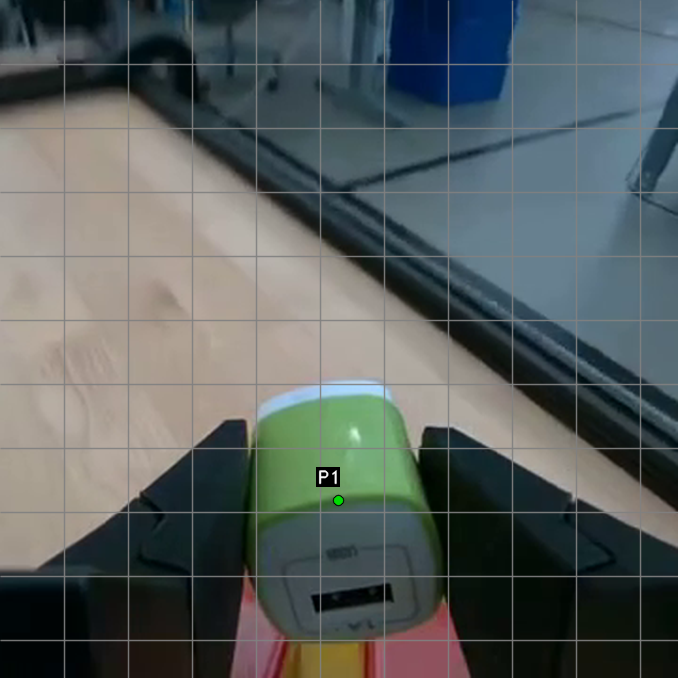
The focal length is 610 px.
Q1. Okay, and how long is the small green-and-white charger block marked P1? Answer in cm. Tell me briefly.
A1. I'd put the small green-and-white charger block marked P1 at 4.0 centimeters.

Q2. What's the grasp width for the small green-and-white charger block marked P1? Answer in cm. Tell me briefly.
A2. Maybe 2.6 centimeters.

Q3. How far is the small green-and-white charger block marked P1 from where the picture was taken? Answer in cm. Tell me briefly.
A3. Approximately 8.3 centimeters.

